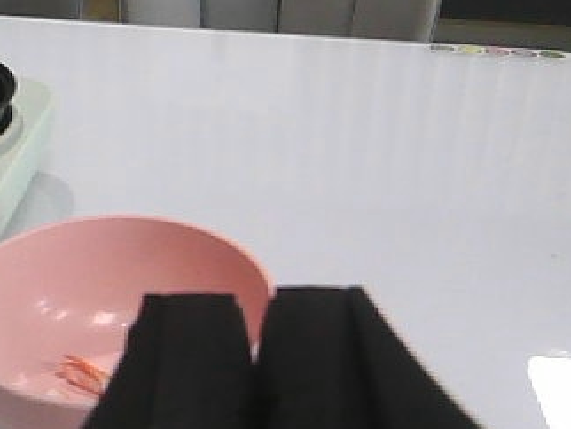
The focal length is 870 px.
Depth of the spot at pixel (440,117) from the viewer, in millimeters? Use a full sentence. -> The distance between the lens and the spot at pixel (440,117) is 719 millimeters.
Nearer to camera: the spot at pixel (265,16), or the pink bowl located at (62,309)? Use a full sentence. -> Checking the spot at pixel (265,16) against the pink bowl located at (62,309), the one with less depth is the pink bowl located at (62,309).
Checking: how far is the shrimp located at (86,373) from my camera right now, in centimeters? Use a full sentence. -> The shrimp located at (86,373) appears at a camera distance of 38.7 centimeters.
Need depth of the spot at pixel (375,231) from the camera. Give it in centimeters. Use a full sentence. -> The distance from the camera to the spot at pixel (375,231) is 54.5 centimeters.
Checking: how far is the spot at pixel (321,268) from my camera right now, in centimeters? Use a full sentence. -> From the lens, the spot at pixel (321,268) is about 50.3 centimeters away.
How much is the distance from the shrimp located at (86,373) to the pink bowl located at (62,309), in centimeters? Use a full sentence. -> The actual distance between the shrimp located at (86,373) and the pink bowl located at (62,309) is close to 3.1 centimeters.
